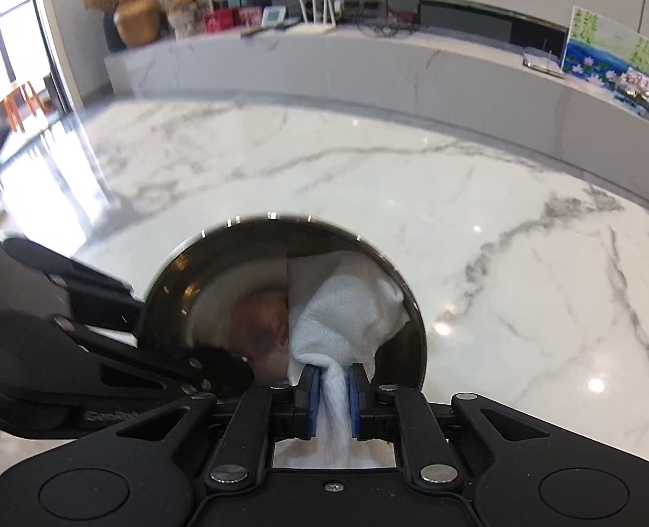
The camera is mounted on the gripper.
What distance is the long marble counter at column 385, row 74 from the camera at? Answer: 122 centimeters.
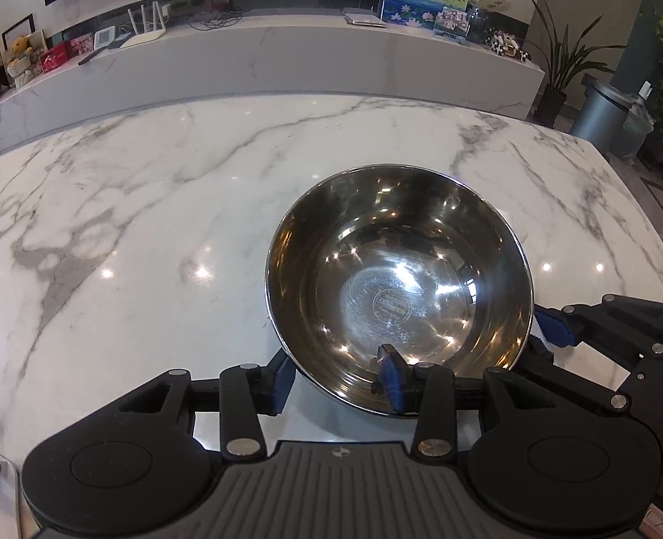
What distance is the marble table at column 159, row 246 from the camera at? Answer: 23 centimeters.
